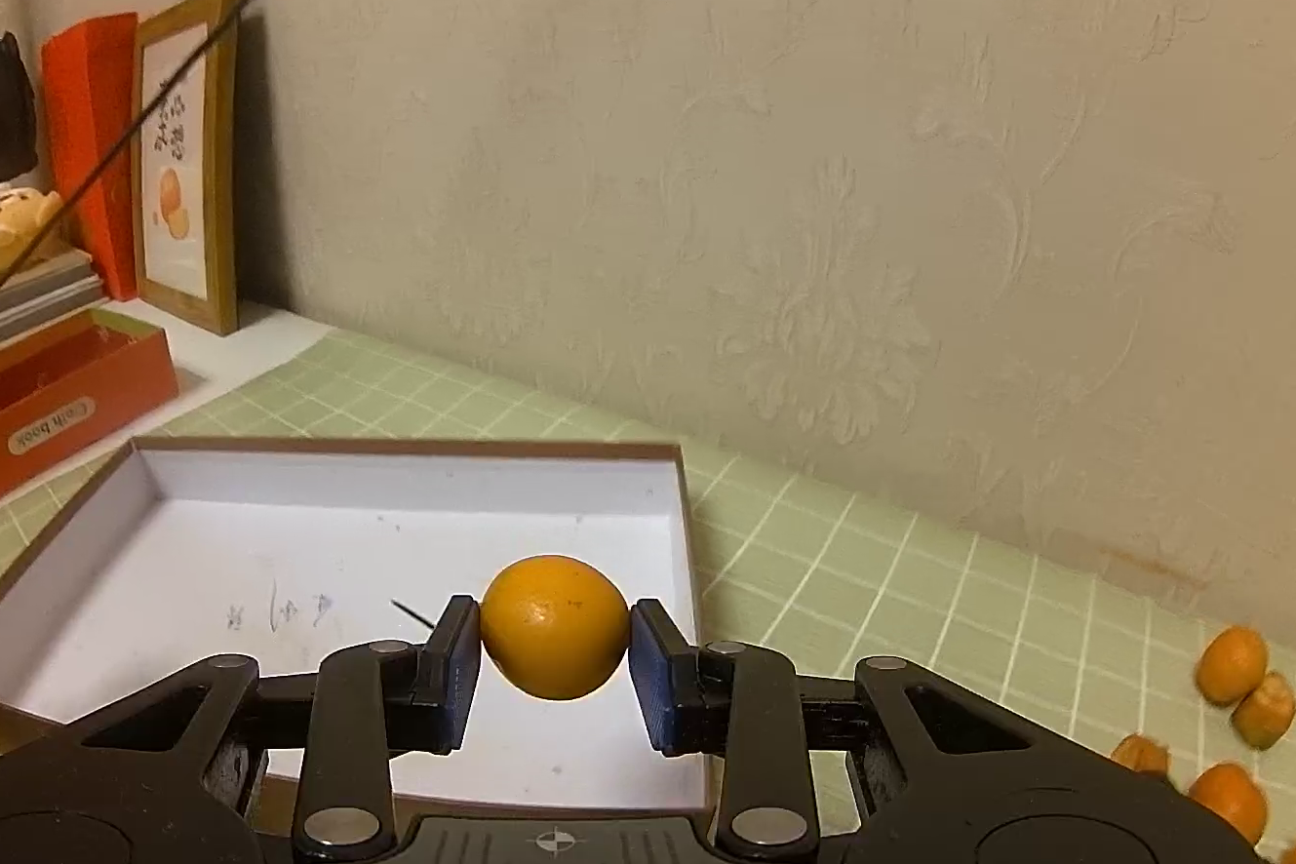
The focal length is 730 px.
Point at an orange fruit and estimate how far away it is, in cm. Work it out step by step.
Location: (554, 622)
Endpoints: (516, 686), (589, 566)
Size in the image = √((589 - 516)² + (686 - 566)²) = 140 px
True size ≈ 2.7 cm
Depth = focal length · true size / size in the image = 730 · 2.7 / 140 = 14.1 cm
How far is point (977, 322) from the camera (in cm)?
33.0
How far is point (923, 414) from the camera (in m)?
0.371
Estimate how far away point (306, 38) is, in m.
0.546
